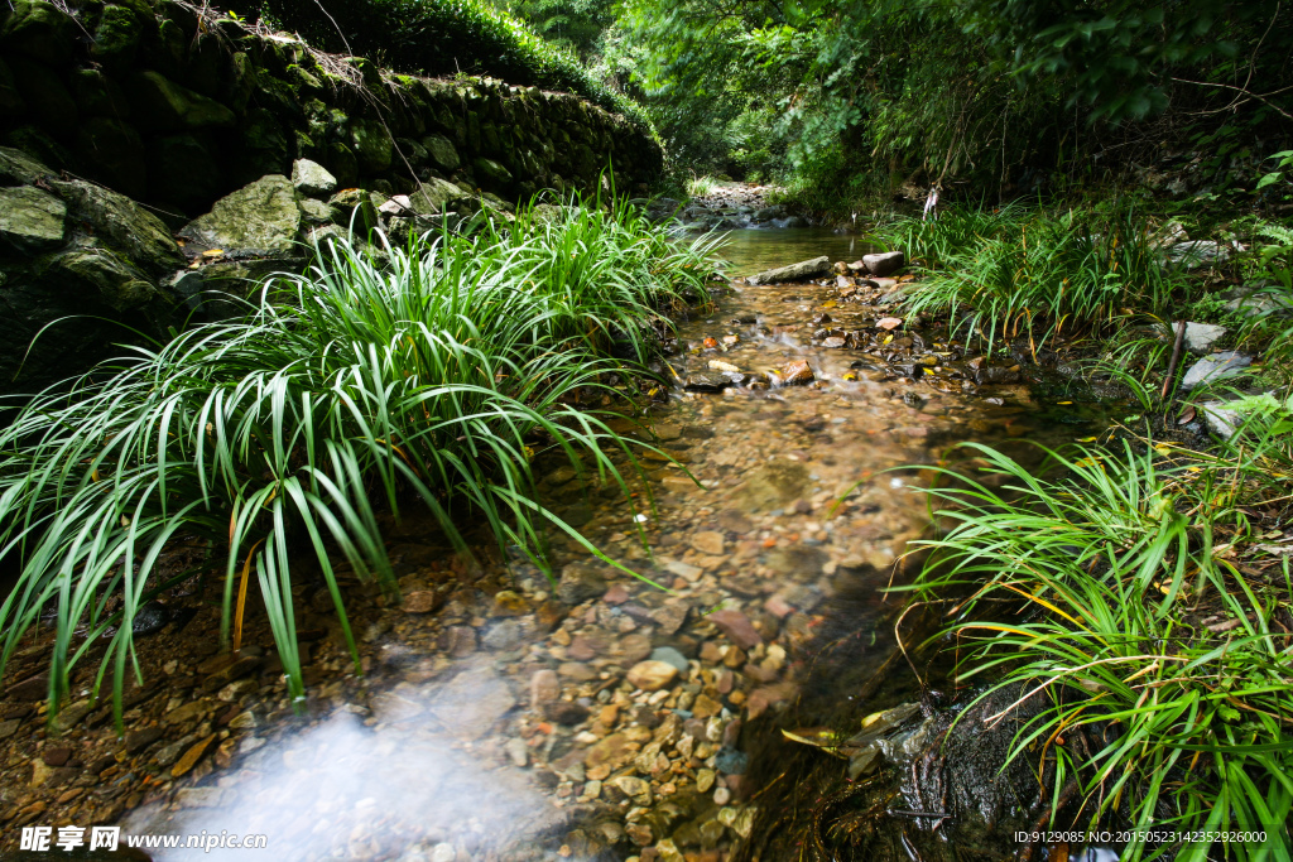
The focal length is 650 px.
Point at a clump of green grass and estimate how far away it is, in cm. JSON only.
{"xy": [1034, 270], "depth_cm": 256.0}
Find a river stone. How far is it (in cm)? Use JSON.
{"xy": [251, 218], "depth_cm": 225.2}
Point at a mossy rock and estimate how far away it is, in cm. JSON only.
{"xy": [123, 225], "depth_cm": 185.8}
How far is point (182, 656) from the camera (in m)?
1.260
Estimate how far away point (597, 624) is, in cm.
137.2
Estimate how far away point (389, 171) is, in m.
3.127
